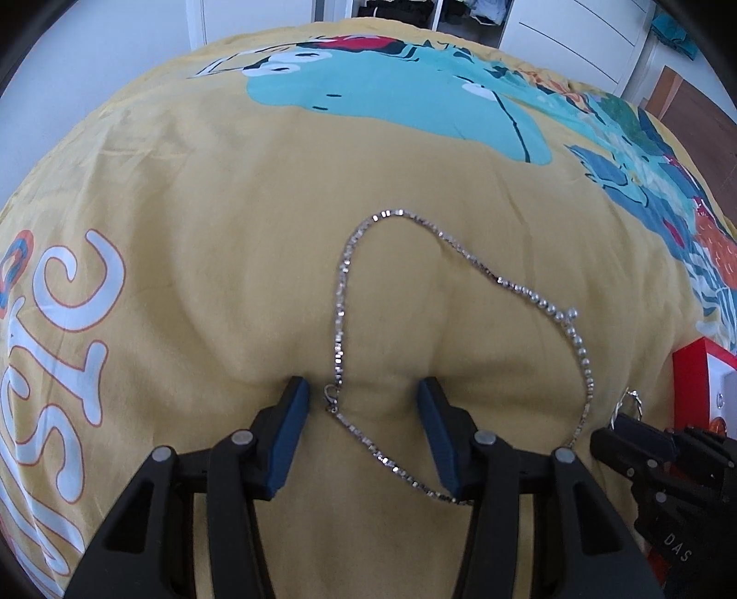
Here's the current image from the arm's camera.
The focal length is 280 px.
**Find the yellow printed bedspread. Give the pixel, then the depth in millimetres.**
<207, 240>, 115 millimetres

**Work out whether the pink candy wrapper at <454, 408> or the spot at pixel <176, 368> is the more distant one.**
I can't spot any pink candy wrapper.

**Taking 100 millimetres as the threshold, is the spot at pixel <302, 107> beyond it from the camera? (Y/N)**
Y

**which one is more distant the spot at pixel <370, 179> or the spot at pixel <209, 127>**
the spot at pixel <209, 127>

